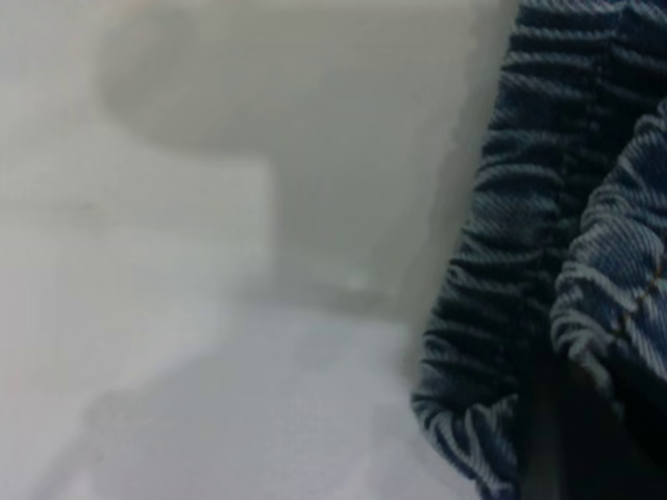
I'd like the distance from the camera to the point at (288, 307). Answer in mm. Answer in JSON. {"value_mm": 140}
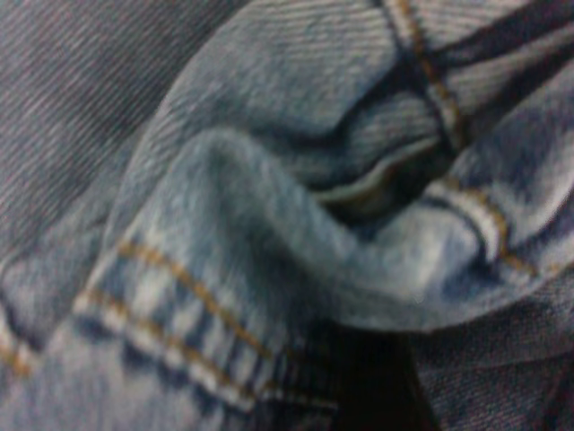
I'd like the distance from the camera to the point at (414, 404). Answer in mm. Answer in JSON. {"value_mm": 86}
